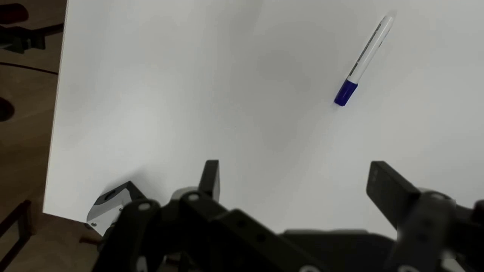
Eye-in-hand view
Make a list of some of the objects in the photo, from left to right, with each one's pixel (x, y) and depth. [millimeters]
- white and black device: [106, 209]; 451 mm
- white marker blue cap: [348, 87]; 413 mm

